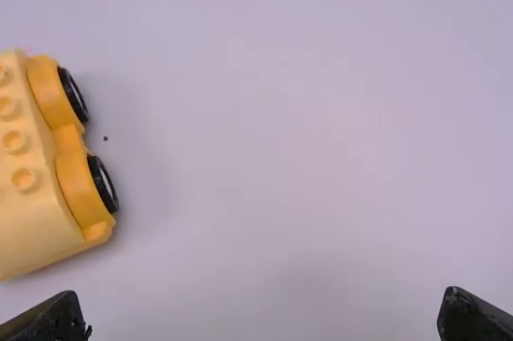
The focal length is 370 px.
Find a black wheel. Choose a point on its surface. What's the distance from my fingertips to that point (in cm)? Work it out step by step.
Where the fingertips would meet: at (262, 310), depth ≈ 9.5 cm
Black wheel: at (101, 177), depth ≈ 14.9 cm
Forward = object depth - fingertip depth = 14.9 - 9.5 = 5.4 cm
Right of the fingertips ≈ -6.5 cm
Down from the fingertips ≈ -3.5 cm
Straight-line distance = sqrt(forward^2 + right^2 + down^2) = sqrt(5.4^2 + (-6.5)^2 + (-3.5)^2) = 9.1 cm
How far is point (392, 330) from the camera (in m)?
0.165
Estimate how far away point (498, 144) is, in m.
0.207
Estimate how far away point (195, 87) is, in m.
0.198
